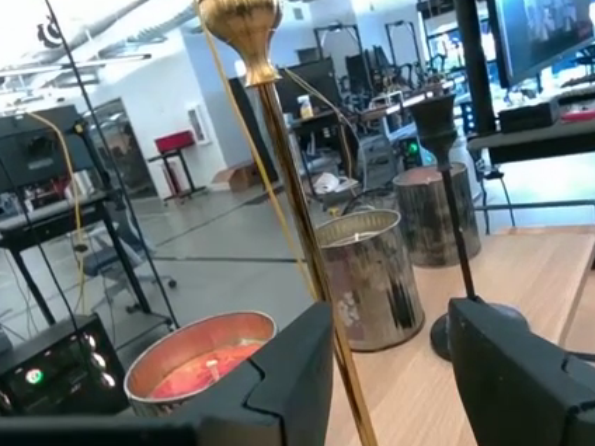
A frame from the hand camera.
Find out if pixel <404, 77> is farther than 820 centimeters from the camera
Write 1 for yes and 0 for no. 0
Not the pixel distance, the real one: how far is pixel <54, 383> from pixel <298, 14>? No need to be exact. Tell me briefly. I get 453 centimeters.
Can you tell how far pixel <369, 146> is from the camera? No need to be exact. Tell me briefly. It's about 462 centimeters away.
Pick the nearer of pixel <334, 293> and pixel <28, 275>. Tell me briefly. Pixel <334, 293>.
